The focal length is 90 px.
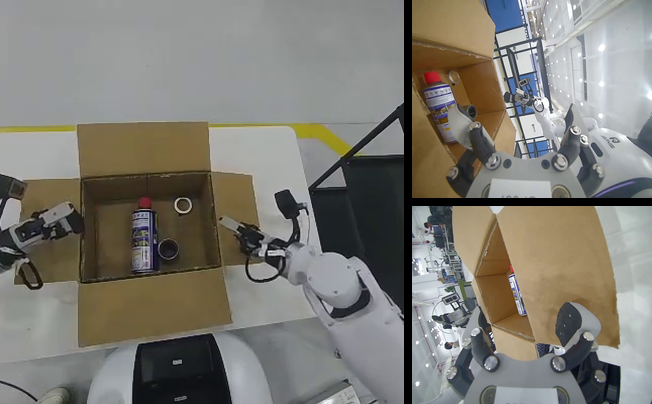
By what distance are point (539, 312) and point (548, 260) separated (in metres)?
0.077

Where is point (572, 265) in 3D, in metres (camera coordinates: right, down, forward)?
(0.052, -0.042, 0.101)

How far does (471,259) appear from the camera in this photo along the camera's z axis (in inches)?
11.34

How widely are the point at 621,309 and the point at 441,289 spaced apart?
711.5 centimetres

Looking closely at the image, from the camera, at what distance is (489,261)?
0.917 ft

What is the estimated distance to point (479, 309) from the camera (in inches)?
4.20

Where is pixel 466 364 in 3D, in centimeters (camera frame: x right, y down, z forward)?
(-4.9, 5.1, 6.9)

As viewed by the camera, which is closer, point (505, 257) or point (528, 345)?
point (528, 345)

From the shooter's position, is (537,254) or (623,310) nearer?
(537,254)

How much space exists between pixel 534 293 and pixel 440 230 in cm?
529.0

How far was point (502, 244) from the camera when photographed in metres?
0.216

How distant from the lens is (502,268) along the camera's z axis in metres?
0.378

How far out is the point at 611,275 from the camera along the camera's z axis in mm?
84

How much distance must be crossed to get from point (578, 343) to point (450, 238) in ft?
17.796

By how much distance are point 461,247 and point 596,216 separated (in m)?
0.366

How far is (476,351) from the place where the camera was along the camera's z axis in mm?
65

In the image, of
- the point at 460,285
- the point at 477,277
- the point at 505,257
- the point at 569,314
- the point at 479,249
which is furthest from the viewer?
the point at 460,285

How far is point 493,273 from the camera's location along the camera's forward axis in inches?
15.75

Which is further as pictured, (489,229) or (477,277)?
(477,277)

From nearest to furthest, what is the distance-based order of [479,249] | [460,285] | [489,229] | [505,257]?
[489,229] < [479,249] < [505,257] < [460,285]

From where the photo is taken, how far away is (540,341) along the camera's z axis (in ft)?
0.524

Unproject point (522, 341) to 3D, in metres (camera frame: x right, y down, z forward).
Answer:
(-0.012, 0.090, 0.201)

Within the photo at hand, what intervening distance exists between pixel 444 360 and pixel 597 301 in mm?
7261
